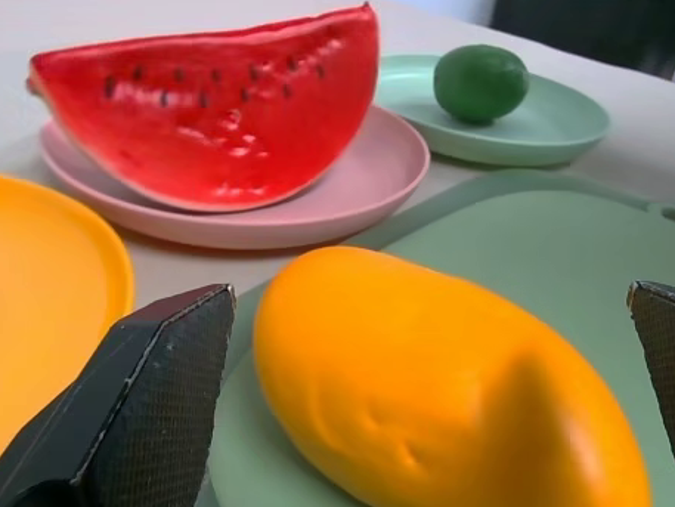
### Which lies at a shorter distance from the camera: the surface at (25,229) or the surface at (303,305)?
I'd say the surface at (303,305).

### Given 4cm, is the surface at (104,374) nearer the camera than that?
No.

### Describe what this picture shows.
A gripper's dark fingers are on either side of a yellow-orange mango-like fruit on a green surface, with a toy-like watermelon slice on a pink plate, a small green fruit on a light green plate, and part of an orange-yellow plate nearby.

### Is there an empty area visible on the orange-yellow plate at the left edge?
Yes, it looks empty.

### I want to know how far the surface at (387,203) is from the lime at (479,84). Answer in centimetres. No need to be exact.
The distance is about 16cm.

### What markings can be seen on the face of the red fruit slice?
It has small dark seed marks scattered in a band near its top edge.

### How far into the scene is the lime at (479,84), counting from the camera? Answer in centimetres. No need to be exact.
Maybe 38cm.

